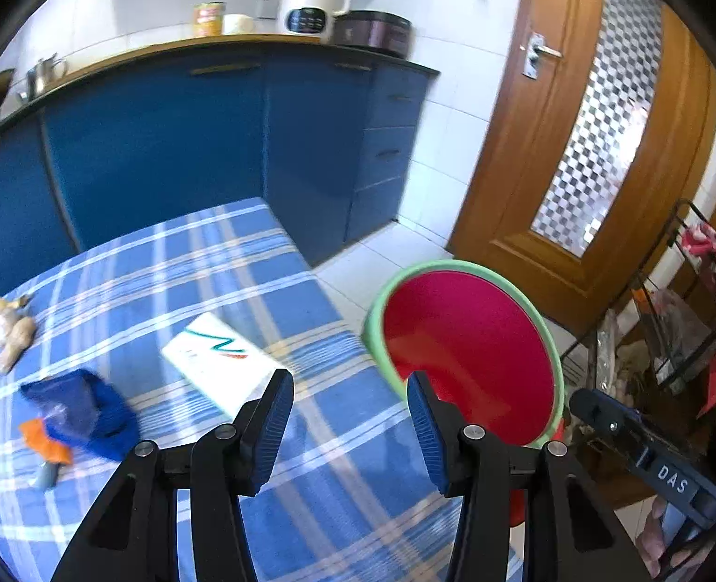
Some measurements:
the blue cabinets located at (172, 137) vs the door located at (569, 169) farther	door
